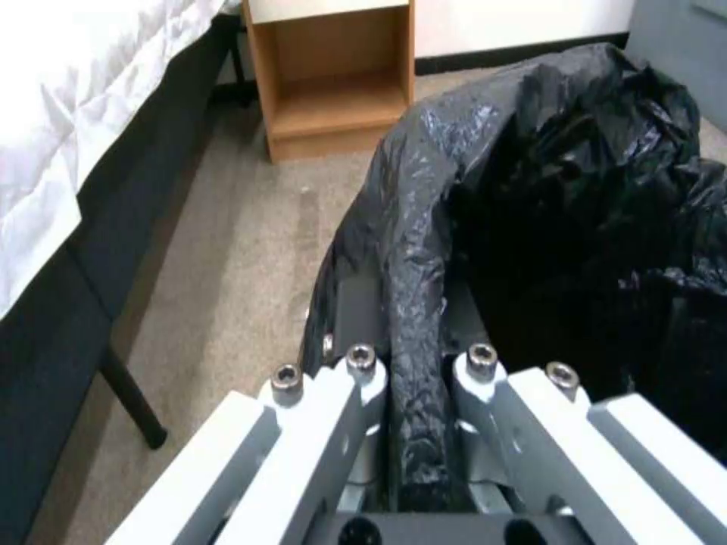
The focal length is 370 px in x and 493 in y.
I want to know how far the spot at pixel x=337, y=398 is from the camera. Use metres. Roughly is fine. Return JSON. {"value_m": 0.08}
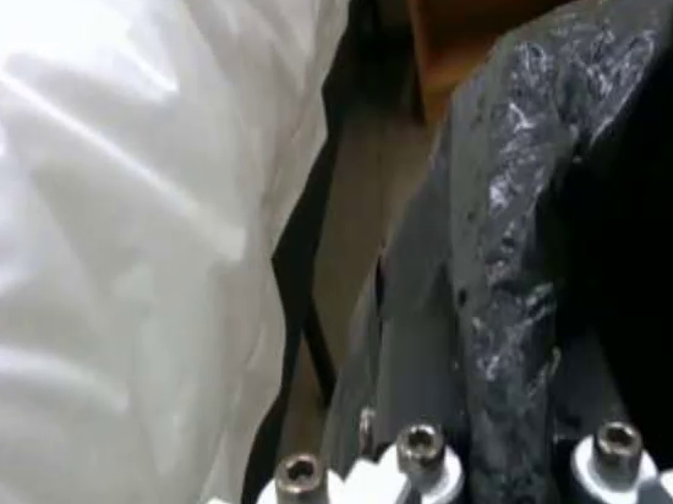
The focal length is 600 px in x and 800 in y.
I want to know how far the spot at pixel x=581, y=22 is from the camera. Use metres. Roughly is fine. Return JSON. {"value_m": 0.12}
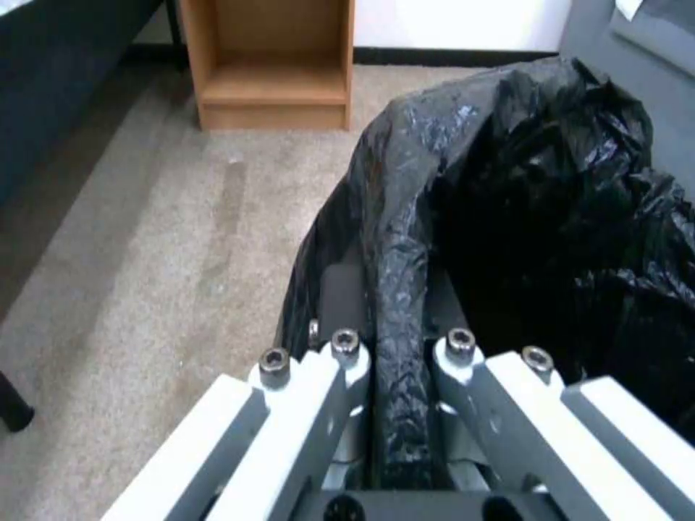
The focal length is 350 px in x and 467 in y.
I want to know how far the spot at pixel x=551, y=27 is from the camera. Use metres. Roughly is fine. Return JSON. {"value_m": 1.28}
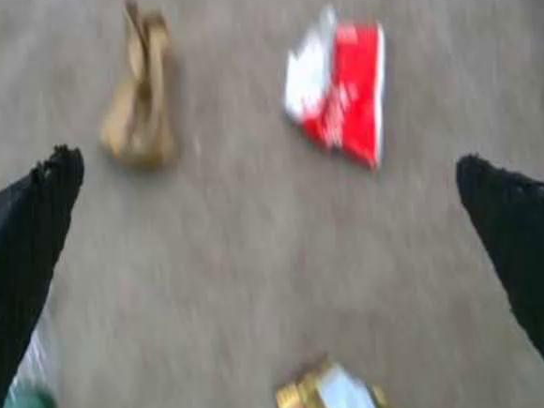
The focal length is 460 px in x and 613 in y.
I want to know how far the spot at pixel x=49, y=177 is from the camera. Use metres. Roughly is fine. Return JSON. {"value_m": 0.10}
